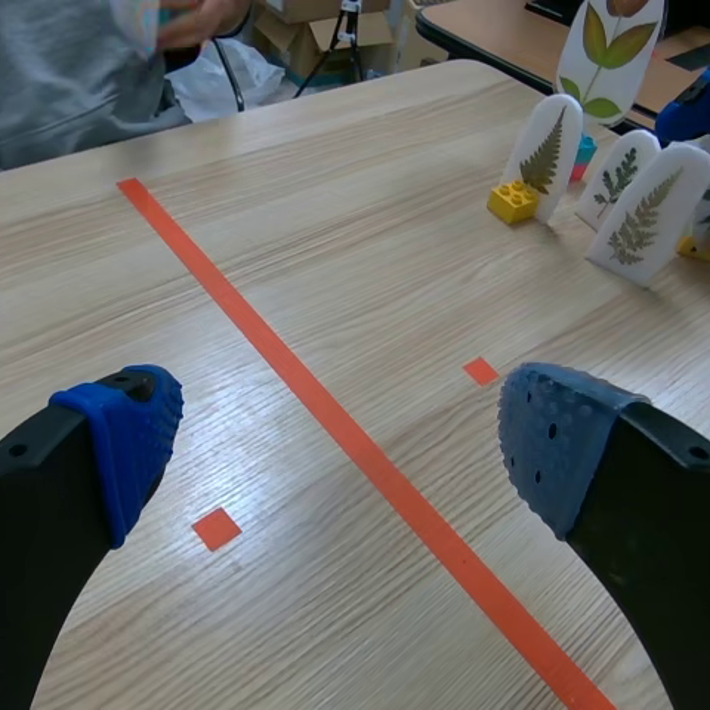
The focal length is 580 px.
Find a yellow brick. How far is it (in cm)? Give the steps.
Location: (515, 200)
Edge pixels: (488, 201), (537, 201)
Apparent size = 537 - 488 = 49 px
Physical size ≈ 4.3 cm
Distance = focal length * physical size / apparent size = 580 * 4.3 / 49 = 50.9 cm
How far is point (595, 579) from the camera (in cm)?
32.0
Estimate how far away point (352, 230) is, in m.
0.510
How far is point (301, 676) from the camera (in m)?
0.277
